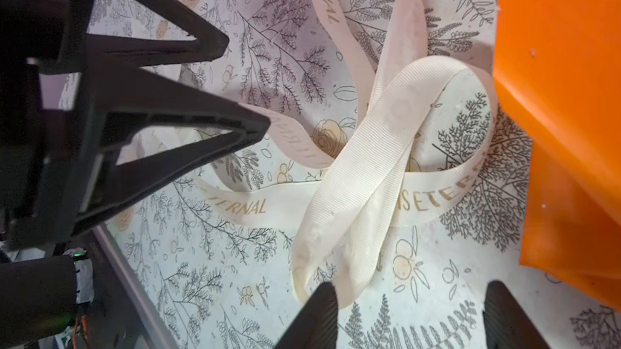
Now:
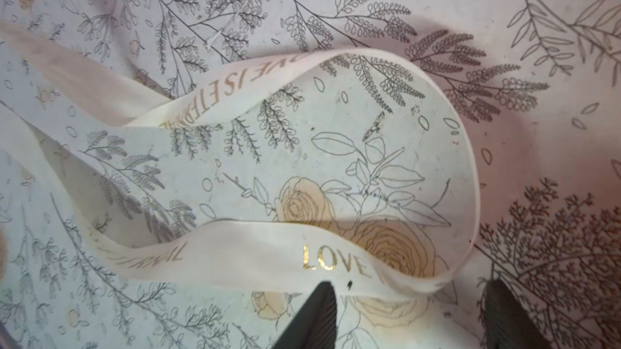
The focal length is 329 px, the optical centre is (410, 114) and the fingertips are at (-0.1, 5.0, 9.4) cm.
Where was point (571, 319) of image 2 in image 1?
[497, 187]
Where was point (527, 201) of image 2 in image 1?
[467, 110]
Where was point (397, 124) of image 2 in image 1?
[385, 76]
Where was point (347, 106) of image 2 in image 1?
[355, 67]
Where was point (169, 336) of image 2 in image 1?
[236, 248]
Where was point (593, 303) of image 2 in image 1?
[511, 173]
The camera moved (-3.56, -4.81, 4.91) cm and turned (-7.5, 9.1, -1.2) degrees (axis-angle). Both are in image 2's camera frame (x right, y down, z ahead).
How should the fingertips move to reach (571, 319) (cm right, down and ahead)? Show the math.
In image 1: (497, 187)
Lens distortion: small
Without the rotation = (497, 187) rotated by (7.5, -9.1, 1.2) degrees = (441, 143)
Disparity in y = 143 − 319 = -176 px
Pixels from centre = 143 − 114 = 29 px
Depth = (focal length × move down − pixels from centre × move ahead) ÷ disparity = (329 × (-4.81) − 29 × 4.91) ÷ (-176) = (-1582.49 − 142.39) ÷ (-176) = -1724.88 ÷ (-176) = 9.8 cm
Right of the camera ≈ 4.8 cm
Down from the camera ≈ 5.7 cm
Offset = (right, down, depth) − fingertips = (4.8, 5.7, 9.8) − (-0.1, 5.0, 9.4) = (4.9, 0.7, 0.4) cm
Would closing now pinch that exact spot? maybe
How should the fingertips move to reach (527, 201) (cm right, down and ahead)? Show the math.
In image 1: (467, 110)
Lens distortion: small
Without the rotation = (467, 110) rotated by (7.5, -9.1, 1.2) degrees = (415, 68)
Disparity in y = 68 − 201 = -133 px
Pixels from centre = 68 − 114 = -46 px
Depth = (focal length × move down − pixels from centre × move ahead) ÷ disparity = (329 × (-4.81) − (-46) × 4.91) ÷ (-133) = (-1582.49 − (-225.86)) ÷ (-133) = -1356.63 ÷ (-133) = 10.2 cm
Right of the camera ≈ 3.6 cm
Down from the camera ≈ 2.5 cm
Offset = (right, down, depth) − fingertips = (3.6, 2.5, 10.2) − (-0.1, 5.0, 9.4) = (3.7, -2.5, 0.8) cm
Would closing now pinch that exact spot? no
